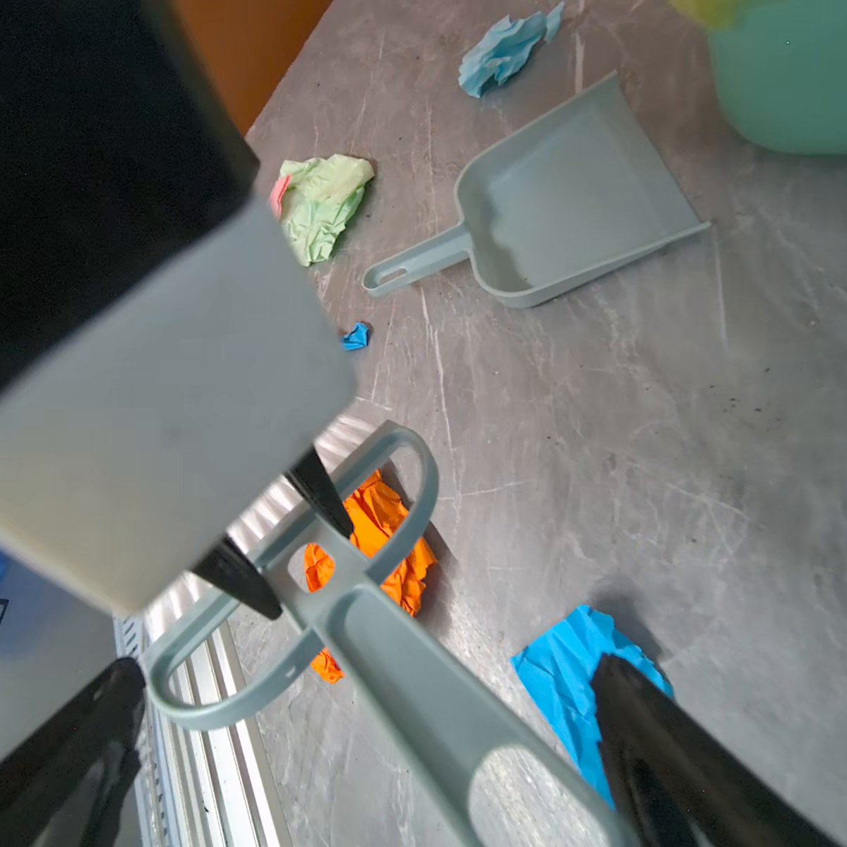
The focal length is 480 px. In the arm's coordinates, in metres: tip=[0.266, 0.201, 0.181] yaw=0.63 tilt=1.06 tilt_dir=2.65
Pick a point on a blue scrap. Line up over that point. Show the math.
Blue scrap: pixel (555, 665)
Spot straight below the gripper: (376, 679)
Error right in the image ≈ -0.012 m, ignoring height (the point only appears right of the landing spot because of the viewpoint)
Error up in the image ≈ -0.003 m
Image right, in the arm's axes = (cos(yaw), sin(yaw)) = (cos(0.63), sin(0.63)) = (0.808, 0.589)
Image up, in the arm's axes = (-sin(yaw), cos(yaw)) = (-0.589, 0.808)
Move = error right * image right + error up * image up = -0.012 * (0.808, 0.589) + (-0.003) * (-0.589, 0.808) = (-0.008, -0.009) m
Goal = tip + move = (0.266, 0.201) + (-0.008, -0.009) = (0.258, 0.192) m
Distance to move = sqrt((-0.008)^2 + (-0.009)^2) = 0.012 m
Already lined up (within 0.02 m)? 0.012 < 0.02, so yes
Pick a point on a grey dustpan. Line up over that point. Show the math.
Grey dustpan: pixel (569, 198)
Spot straight below the gripper: (376, 679)
Error right in the image ≈ 0.038 m
Error up in the image ≈ 0.242 m
Image right, in the arm's axes = (cos(yaw), sin(yaw)) = (cos(0.63), sin(0.63)) = (0.808, 0.589)
Image up, in the arm's axes = (-sin(yaw), cos(yaw)) = (-0.589, 0.808)
Move = error right * image right + error up * image up = 0.038 * (0.808, 0.589) + 0.242 * (-0.589, 0.808) = (-0.112, 0.218) m
Goal = tip + move = (0.266, 0.201) + (-0.112, 0.218) = (0.154, 0.419) m
Distance to move = sqrt((-0.112)^2 + 0.218^2) = 0.245 m
Already lined up (within 0.02 m)? 0.245 >= 0.02, so no
